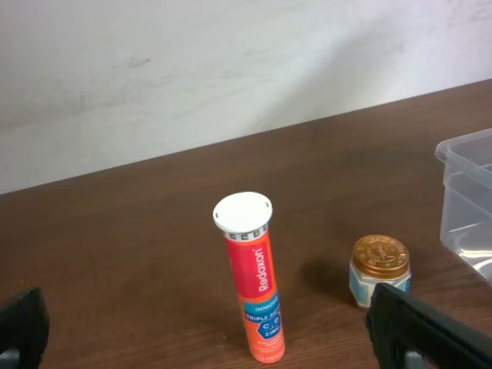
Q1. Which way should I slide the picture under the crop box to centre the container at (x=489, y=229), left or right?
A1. Left.

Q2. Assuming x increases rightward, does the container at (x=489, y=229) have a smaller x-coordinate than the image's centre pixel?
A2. No.

